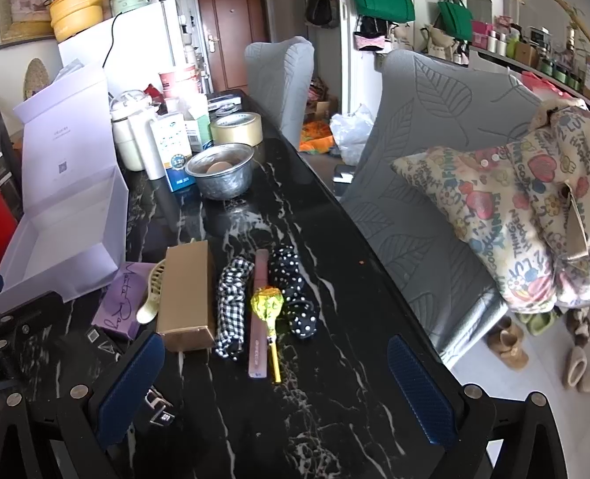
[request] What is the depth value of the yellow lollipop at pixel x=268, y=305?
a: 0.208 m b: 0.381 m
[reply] a: 0.208 m
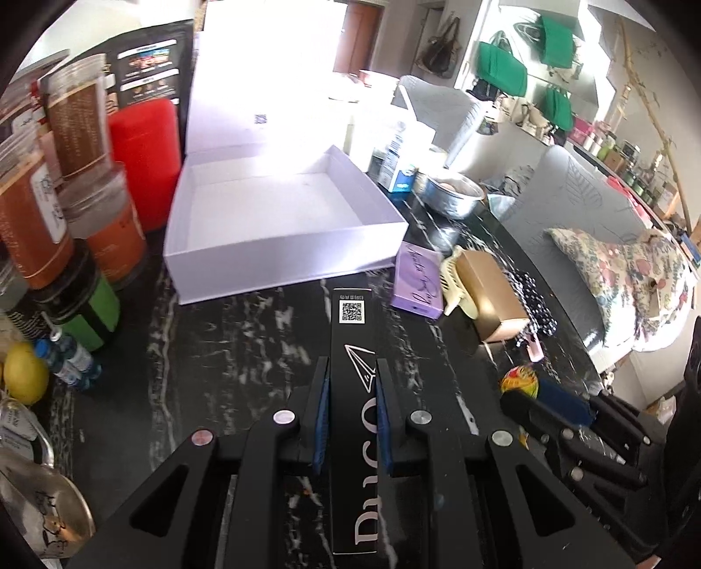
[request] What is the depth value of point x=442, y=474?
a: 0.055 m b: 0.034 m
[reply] a: 0.055 m
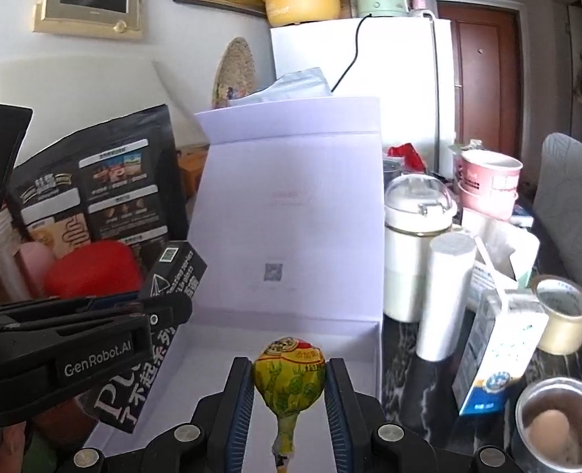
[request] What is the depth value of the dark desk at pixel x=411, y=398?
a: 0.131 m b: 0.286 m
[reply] b: 0.286 m
